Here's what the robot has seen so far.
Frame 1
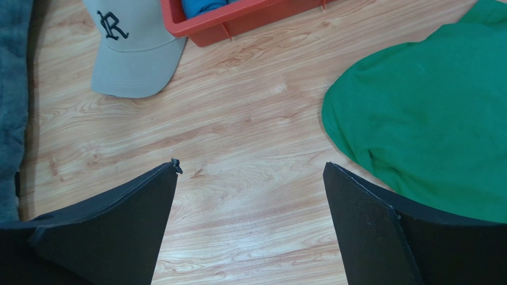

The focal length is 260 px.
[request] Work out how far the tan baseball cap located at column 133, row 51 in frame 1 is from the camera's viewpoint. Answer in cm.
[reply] 41.2
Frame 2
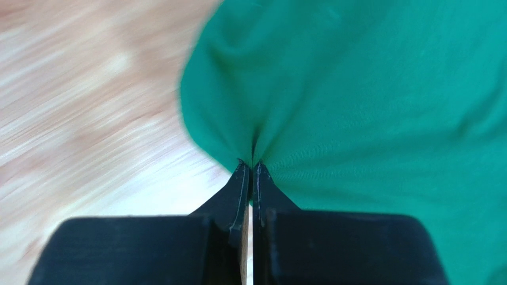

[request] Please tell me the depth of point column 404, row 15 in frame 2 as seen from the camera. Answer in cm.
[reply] 18.9
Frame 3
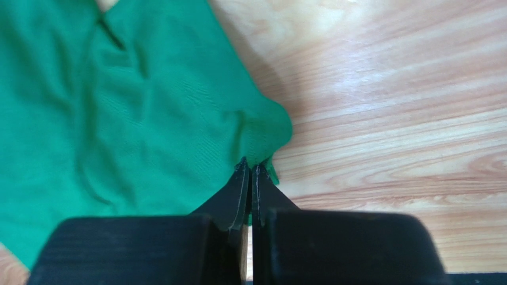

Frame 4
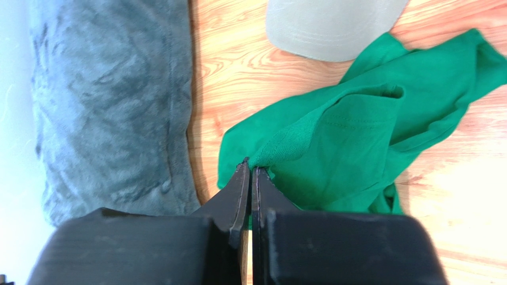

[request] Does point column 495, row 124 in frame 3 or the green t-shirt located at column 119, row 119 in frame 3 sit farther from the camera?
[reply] green t-shirt located at column 119, row 119 in frame 3
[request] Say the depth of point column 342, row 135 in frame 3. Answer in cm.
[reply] 14.4
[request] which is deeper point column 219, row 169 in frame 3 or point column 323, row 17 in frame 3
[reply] point column 219, row 169 in frame 3
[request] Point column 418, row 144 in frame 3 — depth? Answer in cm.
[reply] 13.8
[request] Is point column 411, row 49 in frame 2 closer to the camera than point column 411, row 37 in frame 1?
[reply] Yes.
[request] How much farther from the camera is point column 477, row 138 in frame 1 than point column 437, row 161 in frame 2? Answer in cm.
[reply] 5.8
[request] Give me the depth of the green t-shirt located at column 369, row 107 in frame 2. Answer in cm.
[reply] 20.5
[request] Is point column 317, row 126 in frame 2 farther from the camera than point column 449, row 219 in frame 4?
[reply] No.
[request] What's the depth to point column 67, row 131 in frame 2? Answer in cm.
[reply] 20.5
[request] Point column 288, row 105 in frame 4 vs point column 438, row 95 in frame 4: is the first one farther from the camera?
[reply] Yes.
